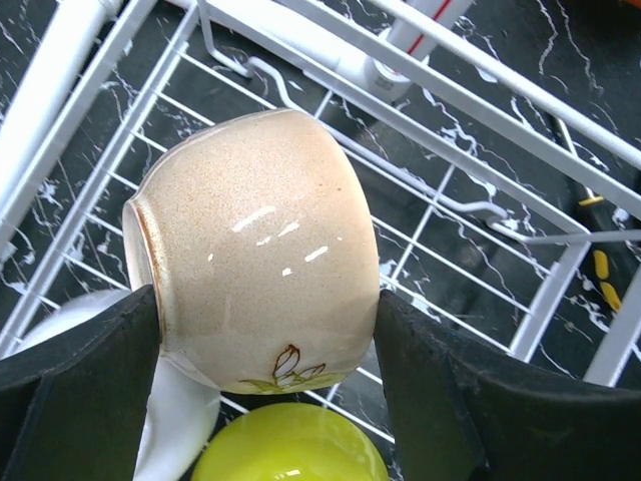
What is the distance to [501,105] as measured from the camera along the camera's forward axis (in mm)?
318

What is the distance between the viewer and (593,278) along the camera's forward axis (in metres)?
0.322

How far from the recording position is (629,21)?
334 mm

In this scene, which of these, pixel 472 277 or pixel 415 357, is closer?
pixel 415 357

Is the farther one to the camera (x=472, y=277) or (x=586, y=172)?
(x=472, y=277)

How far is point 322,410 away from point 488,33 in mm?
277

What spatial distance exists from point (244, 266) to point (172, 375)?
102 millimetres

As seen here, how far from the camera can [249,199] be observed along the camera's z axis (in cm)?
12.4

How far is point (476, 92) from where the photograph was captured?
0.315m

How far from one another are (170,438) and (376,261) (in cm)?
12.9

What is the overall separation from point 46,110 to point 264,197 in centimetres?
19.9

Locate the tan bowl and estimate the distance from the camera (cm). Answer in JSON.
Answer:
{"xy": [258, 251], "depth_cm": 12.2}

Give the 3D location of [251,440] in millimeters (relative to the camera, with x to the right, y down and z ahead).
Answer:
(-34, 98, 207)

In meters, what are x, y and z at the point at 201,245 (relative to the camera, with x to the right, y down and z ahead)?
(-0.034, 0.001, 0.121)

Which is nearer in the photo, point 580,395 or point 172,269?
point 580,395

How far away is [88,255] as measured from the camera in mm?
267

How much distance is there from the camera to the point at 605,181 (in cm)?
20.7

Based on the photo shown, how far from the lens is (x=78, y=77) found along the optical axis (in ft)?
0.859
